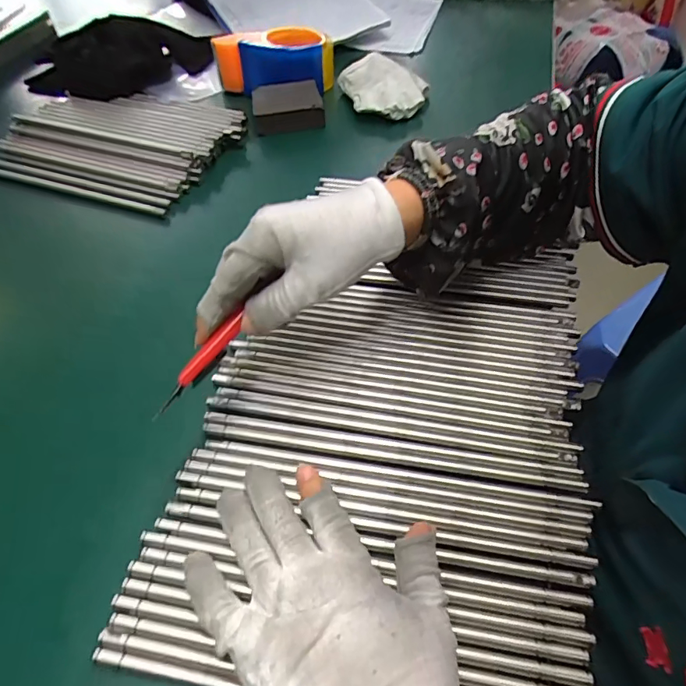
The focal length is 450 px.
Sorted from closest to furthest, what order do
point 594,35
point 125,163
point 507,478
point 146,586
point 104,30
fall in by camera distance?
point 146,586, point 507,478, point 125,163, point 104,30, point 594,35

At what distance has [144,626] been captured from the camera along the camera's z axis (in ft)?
0.78

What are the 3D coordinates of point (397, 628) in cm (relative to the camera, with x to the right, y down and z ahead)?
(2.5, 13.1, 20.5)

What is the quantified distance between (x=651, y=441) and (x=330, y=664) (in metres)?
0.19

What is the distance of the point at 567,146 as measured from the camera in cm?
28.8

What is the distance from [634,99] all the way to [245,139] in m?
0.39

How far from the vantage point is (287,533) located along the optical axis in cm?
24.4

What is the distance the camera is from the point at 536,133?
0.28 metres

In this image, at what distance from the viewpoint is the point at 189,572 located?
0.24 metres

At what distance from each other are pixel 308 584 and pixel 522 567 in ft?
0.39

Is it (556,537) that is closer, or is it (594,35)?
(556,537)

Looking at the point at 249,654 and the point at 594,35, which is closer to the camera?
the point at 249,654

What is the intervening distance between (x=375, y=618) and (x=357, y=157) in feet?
1.57

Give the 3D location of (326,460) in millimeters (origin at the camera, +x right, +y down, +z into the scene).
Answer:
(-11, 75, 287)

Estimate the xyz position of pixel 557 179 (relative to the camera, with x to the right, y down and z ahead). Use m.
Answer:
(0.144, -0.109, 0.299)

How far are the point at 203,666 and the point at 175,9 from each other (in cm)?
89.2

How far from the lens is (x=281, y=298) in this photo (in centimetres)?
25.2

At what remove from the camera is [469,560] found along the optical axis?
0.25 metres

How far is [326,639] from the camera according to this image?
0.679ft

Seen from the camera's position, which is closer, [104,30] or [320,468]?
[320,468]

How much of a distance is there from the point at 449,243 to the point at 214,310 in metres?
0.15

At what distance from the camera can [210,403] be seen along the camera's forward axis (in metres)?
0.32

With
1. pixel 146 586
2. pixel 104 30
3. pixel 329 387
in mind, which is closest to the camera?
pixel 146 586
